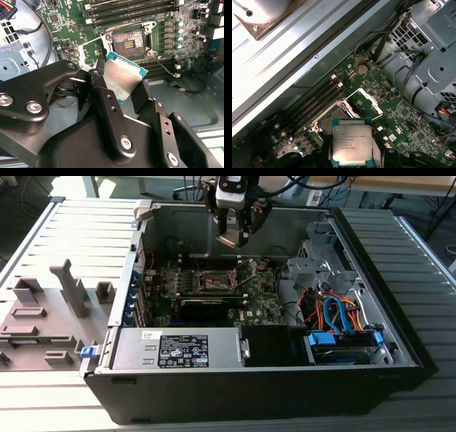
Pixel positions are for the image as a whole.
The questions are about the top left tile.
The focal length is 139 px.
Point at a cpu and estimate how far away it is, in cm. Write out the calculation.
Location: (124, 75)
Edges: (104, 64), (135, 88)
Size in the image = √((135 − 104)² + (88 − 64)²) = 39 px
Physical size ≈ 4.2 cm
Distance from the camera = focal length × physical size ÷ size in the image = 139 × 4.2 ÷ 39 = 15.0 cm
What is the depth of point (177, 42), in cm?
26.0
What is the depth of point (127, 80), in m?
0.145
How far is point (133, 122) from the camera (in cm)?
8.7
